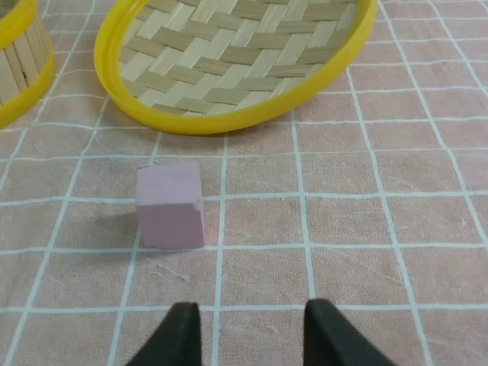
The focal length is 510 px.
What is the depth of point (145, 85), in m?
0.403
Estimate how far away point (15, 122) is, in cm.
38.3
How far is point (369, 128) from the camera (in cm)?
35.9
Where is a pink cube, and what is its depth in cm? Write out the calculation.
Pixel: (170, 205)
Edge pixels: (167, 164), (172, 249)
Apparent size = √((172 - 167)² + (249 - 164)²) = 85 px
Real size ≈ 4.7 cm
Depth = focal length · real size / apparent size = 510 · 4.7 / 85 = 28.2 cm
